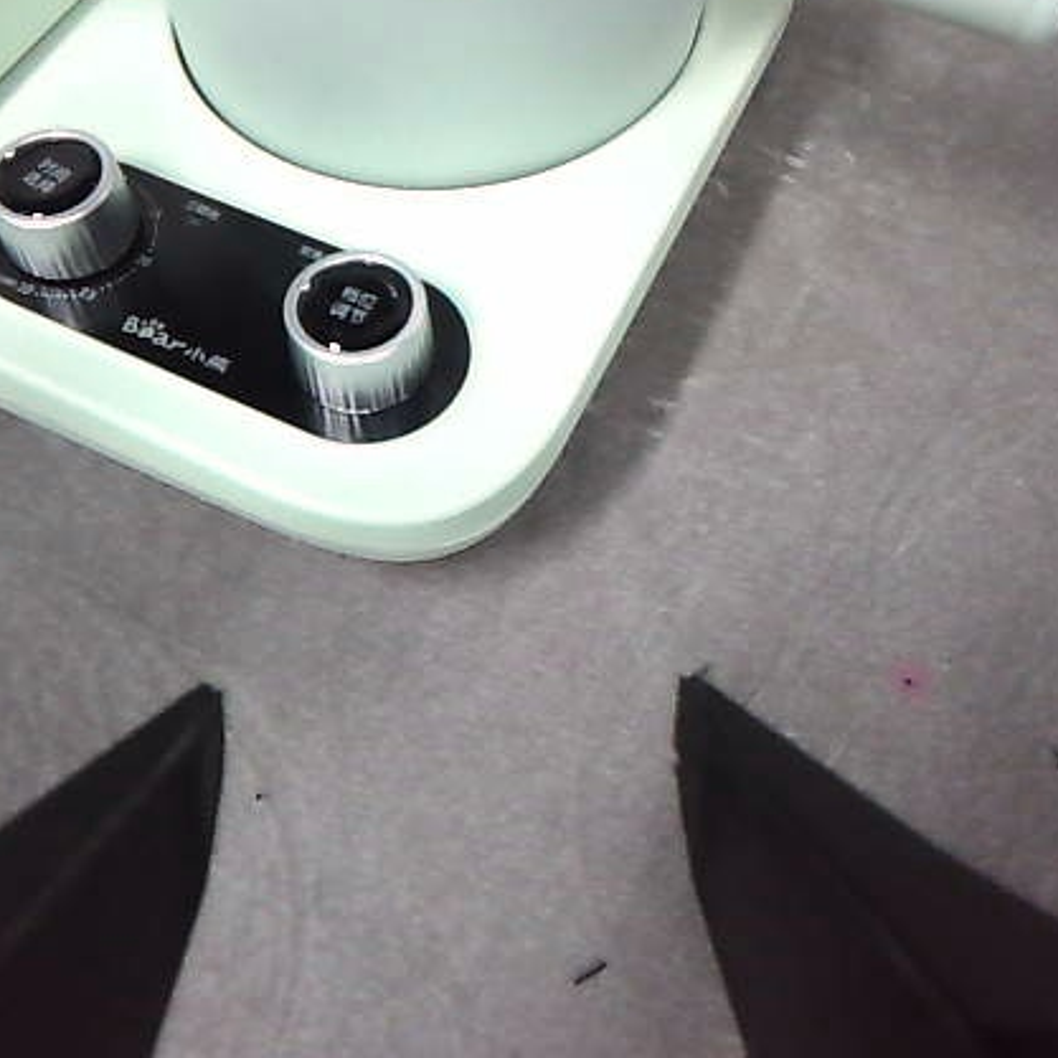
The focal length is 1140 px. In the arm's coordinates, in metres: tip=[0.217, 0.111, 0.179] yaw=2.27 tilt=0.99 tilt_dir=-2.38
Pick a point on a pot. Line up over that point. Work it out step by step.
Pot: at (404, 11)
Where the gripper would land: (505, 996)
Error right in the image: about -0.013 m
Error up in the image: about 0.180 m
Image right, in the arm's axes = (cos(yaw), sin(yaw)) = (cos(2.27), sin(2.27)) = (-0.644, 0.765)
Image up, in the arm's axes = (-sin(yaw), cos(yaw)) = (-0.765, -0.644)
Move = error right * image right + error up * image up = -0.013 * (-0.644, 0.765) + 0.180 * (-0.765, -0.644) = (-0.129, -0.126) m
Target = tip + move = (0.217, 0.111) + (-0.129, -0.126) = (0.088, -0.015) m
Length of the move = sqrt((-0.129)^2 + (-0.126)^2) = 0.180 m
Lined up before the move (within 0.02 m)? 0.180 >= 0.02, so no
